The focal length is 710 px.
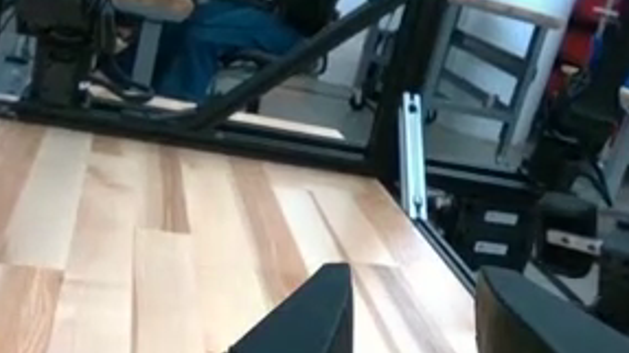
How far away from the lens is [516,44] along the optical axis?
12.560ft

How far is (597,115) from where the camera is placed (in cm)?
82.7

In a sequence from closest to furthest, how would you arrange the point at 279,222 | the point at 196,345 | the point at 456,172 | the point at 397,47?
the point at 196,345 → the point at 279,222 → the point at 397,47 → the point at 456,172

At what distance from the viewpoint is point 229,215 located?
0.62 m

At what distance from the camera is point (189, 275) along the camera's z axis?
0.51 meters

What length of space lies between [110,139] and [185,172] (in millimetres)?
95

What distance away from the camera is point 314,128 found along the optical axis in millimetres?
914

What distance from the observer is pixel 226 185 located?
2.241ft

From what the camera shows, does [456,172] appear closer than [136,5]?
Yes

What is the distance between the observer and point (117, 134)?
2.420 feet

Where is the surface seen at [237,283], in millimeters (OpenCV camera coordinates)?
(-54, 76, 507)

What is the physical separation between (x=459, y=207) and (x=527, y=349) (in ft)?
2.59

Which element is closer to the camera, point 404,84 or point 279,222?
point 279,222

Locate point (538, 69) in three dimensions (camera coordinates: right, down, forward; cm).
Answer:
(120.3, -57.7, 375.8)

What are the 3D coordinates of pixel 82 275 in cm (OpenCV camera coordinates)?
(-15.1, 6.4, 47.0)

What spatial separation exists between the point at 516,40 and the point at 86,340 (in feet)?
12.23

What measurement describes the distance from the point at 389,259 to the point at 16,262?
0.973 ft

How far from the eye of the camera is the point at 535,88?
378.5cm

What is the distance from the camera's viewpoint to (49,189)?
578mm

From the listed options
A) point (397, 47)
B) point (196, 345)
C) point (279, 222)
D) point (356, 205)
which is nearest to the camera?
point (196, 345)

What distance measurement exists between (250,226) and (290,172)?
0.544 ft

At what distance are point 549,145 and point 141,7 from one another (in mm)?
1332
